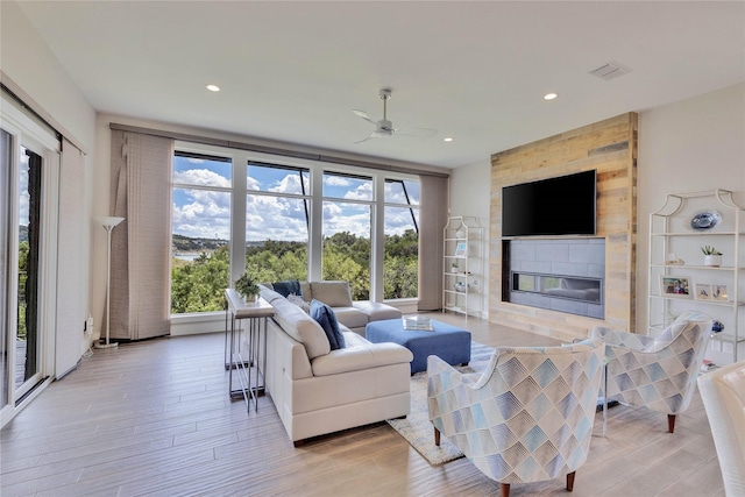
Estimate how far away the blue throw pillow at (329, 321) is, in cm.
254.9
